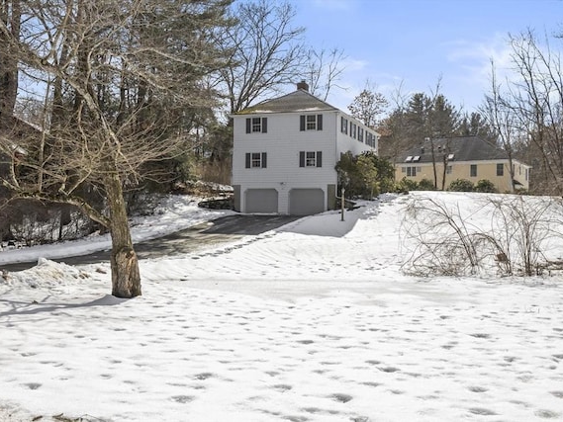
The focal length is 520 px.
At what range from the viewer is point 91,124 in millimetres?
8245

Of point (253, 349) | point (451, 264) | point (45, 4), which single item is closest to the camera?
point (253, 349)

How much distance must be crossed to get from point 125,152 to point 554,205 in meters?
10.8

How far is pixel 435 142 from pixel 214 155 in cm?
2581

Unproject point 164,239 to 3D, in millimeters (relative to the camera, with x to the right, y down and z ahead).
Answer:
(-4587, 1127, 20317)

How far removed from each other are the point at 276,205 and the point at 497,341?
24.7 meters

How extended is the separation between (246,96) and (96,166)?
3332cm

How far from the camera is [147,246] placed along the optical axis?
59.9 feet

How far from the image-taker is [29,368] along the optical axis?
427 cm

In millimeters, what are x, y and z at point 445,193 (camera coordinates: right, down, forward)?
(10721, -1163, 33740)

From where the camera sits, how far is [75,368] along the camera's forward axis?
4.33 metres

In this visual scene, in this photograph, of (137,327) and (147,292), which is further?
(147,292)

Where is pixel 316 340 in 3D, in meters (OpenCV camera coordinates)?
(0.38, 1.41, 5.62)

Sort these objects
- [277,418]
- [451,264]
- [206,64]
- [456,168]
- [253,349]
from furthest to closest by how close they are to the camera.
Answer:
[456,168] > [206,64] > [451,264] > [253,349] > [277,418]

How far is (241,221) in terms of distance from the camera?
25.9 metres

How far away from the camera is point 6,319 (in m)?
6.10

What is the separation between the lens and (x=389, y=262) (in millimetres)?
14130

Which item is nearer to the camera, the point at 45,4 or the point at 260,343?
the point at 260,343

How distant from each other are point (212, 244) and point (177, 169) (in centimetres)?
1371

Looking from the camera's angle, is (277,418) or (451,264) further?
(451,264)

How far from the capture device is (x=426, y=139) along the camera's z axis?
55392mm

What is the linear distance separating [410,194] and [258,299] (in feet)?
89.8

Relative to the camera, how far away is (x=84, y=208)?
7.95 meters
